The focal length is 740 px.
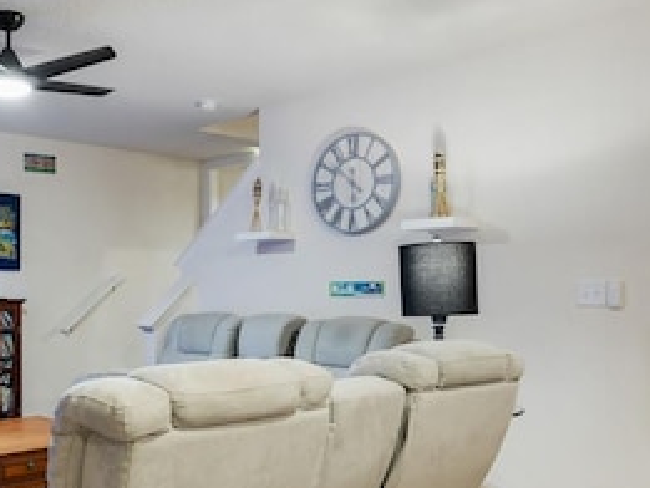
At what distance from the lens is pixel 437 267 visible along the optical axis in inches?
153

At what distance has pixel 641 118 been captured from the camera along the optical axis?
3882 millimetres

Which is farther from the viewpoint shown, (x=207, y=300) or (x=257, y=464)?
(x=207, y=300)

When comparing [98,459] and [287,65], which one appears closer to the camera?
[98,459]

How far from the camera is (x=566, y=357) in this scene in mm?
4000

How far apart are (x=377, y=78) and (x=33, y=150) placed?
2.90 meters

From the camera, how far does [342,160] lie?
4.92 meters

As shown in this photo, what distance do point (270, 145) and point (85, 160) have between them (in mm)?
1916

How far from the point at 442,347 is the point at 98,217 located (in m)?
4.66

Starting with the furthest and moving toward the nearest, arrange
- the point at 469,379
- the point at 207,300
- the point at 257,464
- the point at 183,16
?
1. the point at 207,300
2. the point at 183,16
3. the point at 469,379
4. the point at 257,464

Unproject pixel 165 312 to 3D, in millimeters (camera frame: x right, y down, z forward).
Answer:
(-1235, 526, 5633)

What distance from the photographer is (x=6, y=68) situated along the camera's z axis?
10.3 ft

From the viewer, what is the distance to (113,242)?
21.2 ft

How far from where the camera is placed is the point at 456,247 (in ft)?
12.7

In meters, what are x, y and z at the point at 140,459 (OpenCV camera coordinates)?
(-0.35, 0.41, 1.35)

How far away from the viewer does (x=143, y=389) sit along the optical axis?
1399mm

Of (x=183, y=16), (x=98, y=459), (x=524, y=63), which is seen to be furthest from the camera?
(x=524, y=63)

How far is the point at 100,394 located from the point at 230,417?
0.29 metres

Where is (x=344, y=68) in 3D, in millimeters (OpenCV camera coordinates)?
(72, -991, 4521)

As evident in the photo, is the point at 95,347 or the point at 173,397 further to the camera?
the point at 95,347

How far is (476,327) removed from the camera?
428 centimetres

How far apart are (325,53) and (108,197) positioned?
2957 mm

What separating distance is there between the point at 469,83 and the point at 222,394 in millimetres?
3255
